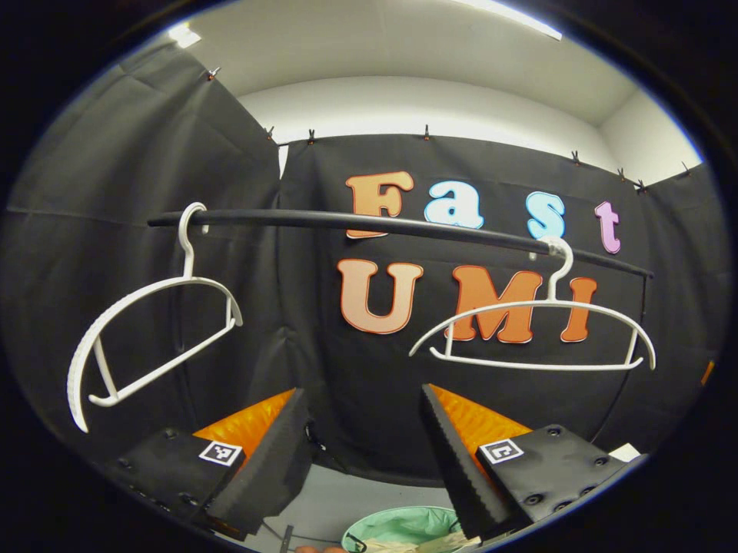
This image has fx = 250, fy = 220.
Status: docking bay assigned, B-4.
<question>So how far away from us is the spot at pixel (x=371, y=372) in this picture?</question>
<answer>947 mm</answer>
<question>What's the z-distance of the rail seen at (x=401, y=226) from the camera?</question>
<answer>242 mm</answer>
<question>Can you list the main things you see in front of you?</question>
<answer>I see two hangers on a rod, colourful cut-out letters, dark curtains, clips and a green basket or tub below.</answer>
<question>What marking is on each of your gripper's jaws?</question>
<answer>Each one carries a small square black-and-white marker.</answer>
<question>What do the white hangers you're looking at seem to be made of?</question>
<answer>Plastic, by the look of them.</answer>
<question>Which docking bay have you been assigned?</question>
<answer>Bay B-4.</answer>
